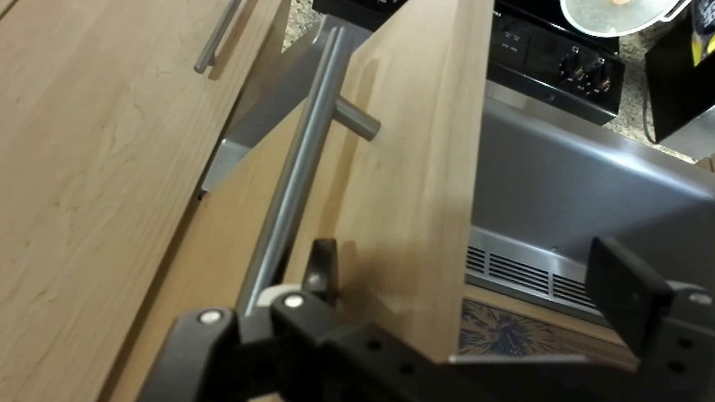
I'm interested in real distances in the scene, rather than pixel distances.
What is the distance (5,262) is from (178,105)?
8.66 inches

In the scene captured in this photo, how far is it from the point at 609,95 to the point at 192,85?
96.4cm

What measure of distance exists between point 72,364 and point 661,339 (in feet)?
1.448

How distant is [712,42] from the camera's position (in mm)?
975

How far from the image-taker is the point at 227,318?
10.6cm

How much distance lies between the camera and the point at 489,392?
77 mm

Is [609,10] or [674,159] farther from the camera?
[609,10]

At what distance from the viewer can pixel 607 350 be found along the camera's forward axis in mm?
583

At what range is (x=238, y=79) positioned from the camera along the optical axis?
563 millimetres

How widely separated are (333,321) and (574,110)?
45.56 inches

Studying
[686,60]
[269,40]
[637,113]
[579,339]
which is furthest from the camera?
[637,113]

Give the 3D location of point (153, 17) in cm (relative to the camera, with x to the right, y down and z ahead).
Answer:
(-23.8, -21.5, 56.4)

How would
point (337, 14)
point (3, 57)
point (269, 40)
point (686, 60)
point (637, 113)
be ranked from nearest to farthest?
point (3, 57) → point (269, 40) → point (337, 14) → point (686, 60) → point (637, 113)

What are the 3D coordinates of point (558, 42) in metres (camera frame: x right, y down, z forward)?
(0.477, -0.375, 1.094)

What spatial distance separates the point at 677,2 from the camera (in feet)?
3.320

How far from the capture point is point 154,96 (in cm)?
52.0

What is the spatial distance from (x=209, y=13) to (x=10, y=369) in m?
0.433

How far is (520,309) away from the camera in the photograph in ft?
1.836

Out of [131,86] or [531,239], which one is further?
[531,239]

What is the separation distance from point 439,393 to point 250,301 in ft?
0.281

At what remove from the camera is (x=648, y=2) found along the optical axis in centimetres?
100.6

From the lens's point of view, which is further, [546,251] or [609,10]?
[609,10]

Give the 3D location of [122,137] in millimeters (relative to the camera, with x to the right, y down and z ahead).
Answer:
(-239, -65, 490)
